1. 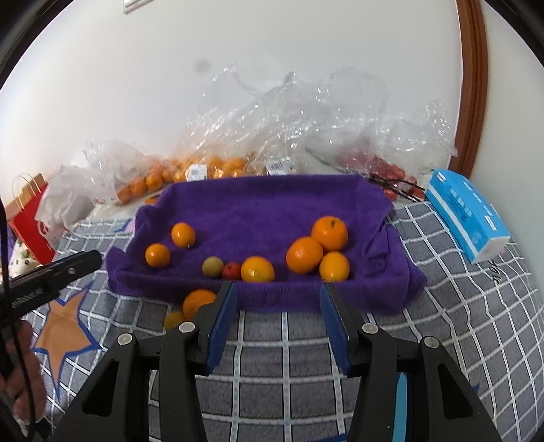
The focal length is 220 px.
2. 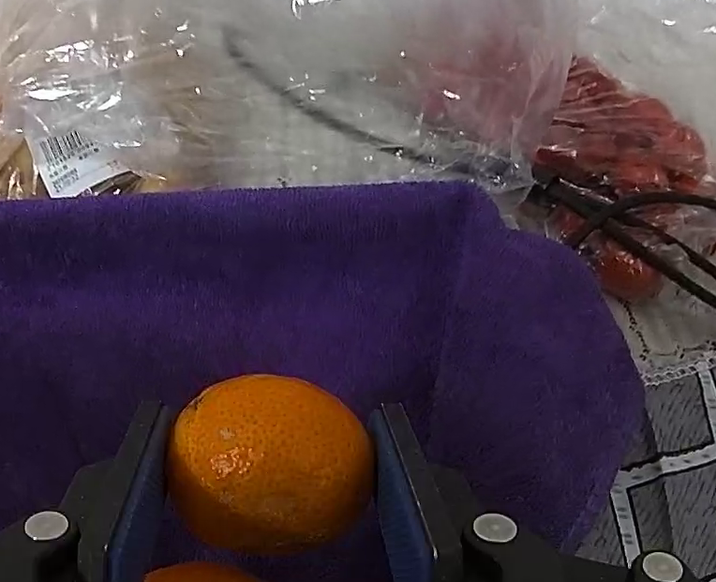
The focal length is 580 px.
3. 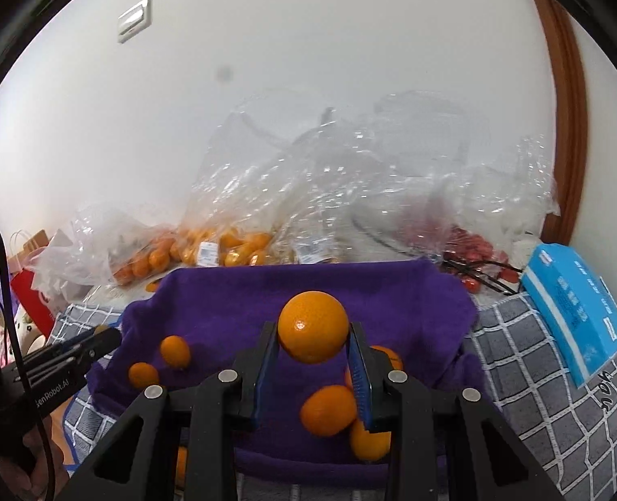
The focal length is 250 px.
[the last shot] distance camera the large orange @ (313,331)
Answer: 10.2 cm
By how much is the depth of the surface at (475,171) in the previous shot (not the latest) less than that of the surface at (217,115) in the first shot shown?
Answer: 19.3 cm
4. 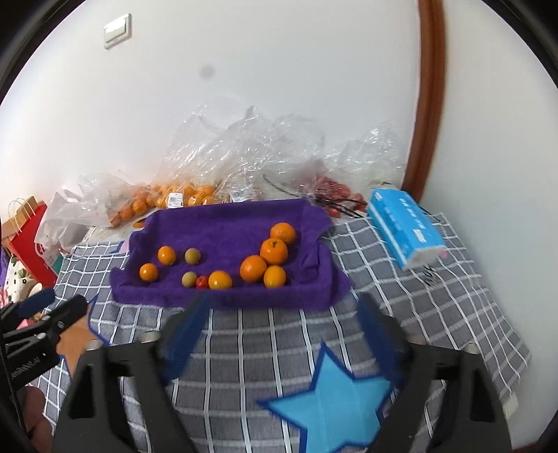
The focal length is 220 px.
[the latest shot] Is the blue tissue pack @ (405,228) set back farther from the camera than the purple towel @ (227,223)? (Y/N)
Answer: N
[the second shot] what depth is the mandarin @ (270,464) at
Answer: 9.7 cm
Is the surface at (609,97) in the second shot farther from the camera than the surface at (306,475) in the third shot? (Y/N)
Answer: Y
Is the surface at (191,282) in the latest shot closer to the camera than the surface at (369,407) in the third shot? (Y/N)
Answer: N
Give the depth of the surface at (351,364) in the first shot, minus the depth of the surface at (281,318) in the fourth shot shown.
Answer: -21.5 cm
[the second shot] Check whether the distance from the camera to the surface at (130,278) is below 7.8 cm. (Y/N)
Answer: N
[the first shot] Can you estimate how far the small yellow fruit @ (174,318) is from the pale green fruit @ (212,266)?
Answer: 7.2 cm
